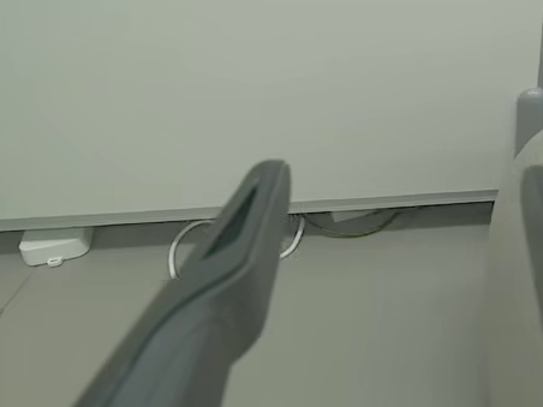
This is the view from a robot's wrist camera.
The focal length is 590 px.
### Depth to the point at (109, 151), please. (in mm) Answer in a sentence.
The point at (109, 151) sits about 853 mm away.

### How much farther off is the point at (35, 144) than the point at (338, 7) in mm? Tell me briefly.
Looks like 183 mm.

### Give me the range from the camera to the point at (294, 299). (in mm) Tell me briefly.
Around 816 mm.

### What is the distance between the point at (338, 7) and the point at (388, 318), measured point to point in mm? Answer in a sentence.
My estimate is 396 mm.

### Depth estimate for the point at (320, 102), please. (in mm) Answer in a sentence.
The point at (320, 102) sits about 760 mm away.

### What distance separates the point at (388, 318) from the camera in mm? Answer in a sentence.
I'd say 755 mm.

